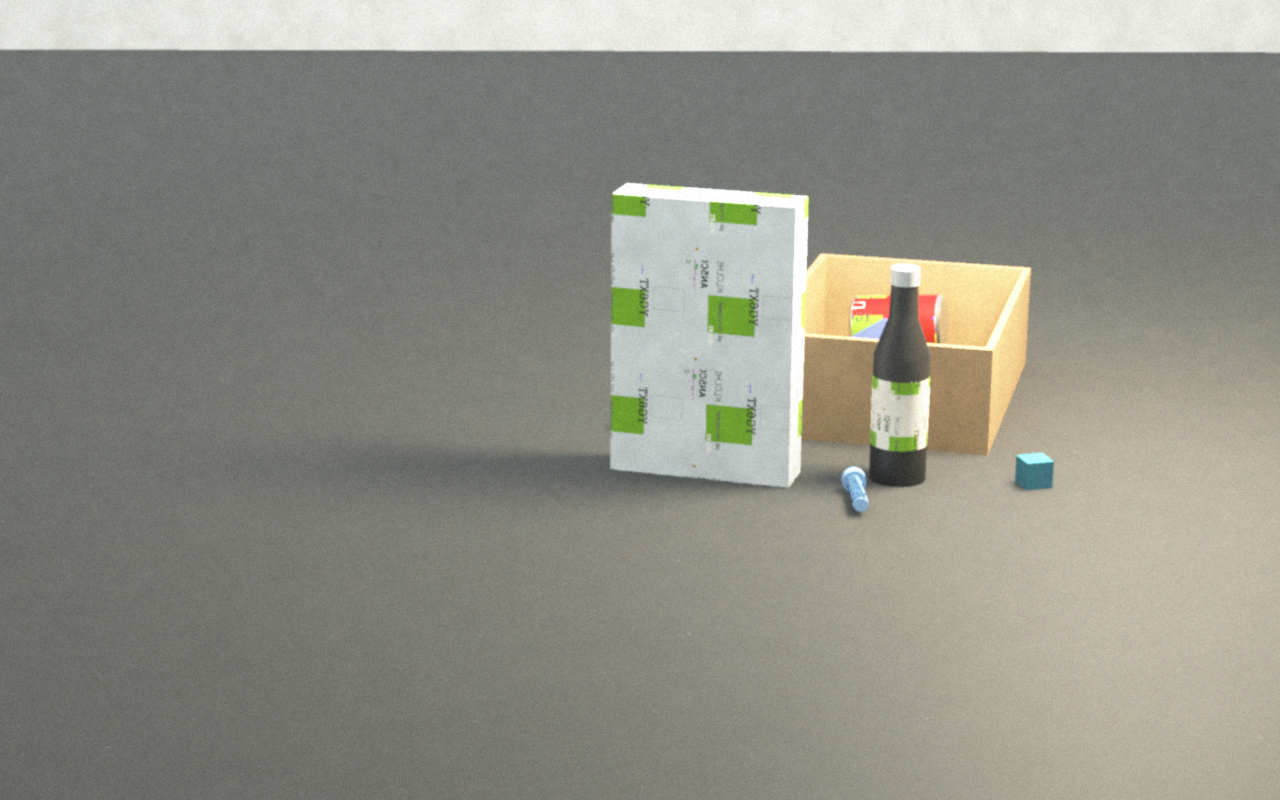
[INFO] front-most of the box at (x=707, y=333), point (x=944, y=743): Point (x=944, y=743).
[INFO] depth to the bottle at (x=900, y=388): 2.65 meters.
[INFO] the bolt at (x=855, y=487) camera range: 2.62 meters.
[INFO] the cube at (x=1034, y=471) distance from lens: 2.68 meters.
[INFO] greater camera distance (point (x=816, y=323), point (x=797, y=568)): Point (x=816, y=323).
[INFO] est. distance the bottle at (x=900, y=388) to the box at (x=707, y=333): 0.21 meters.
